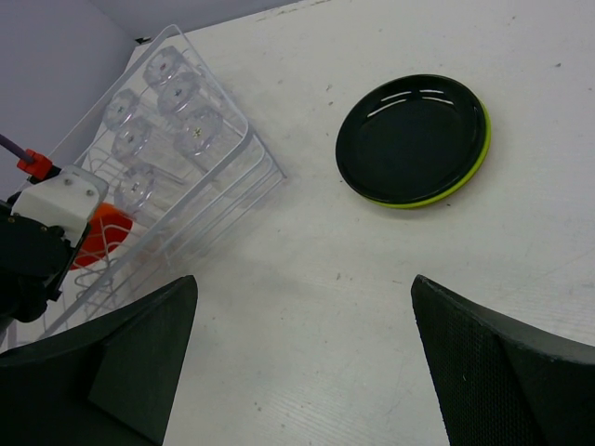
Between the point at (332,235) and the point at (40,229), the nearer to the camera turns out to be the point at (40,229).
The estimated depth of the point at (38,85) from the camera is 0.702 metres.
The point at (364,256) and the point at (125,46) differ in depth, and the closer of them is the point at (364,256).
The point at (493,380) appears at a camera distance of 0.084 metres.
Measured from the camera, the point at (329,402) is 0.345 metres away.
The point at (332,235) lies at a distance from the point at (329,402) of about 0.169 metres.
